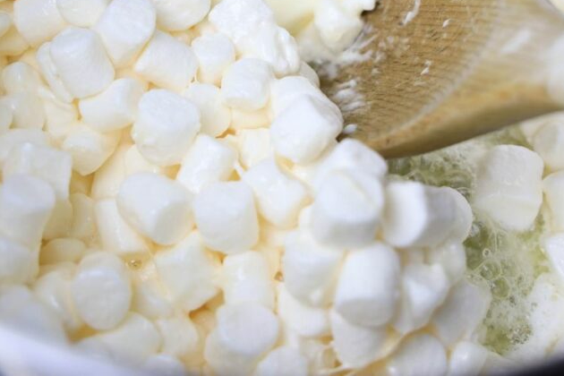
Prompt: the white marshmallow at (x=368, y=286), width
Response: 0.5 in.

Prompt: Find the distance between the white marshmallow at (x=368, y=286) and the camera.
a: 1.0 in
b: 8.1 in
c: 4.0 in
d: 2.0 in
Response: b

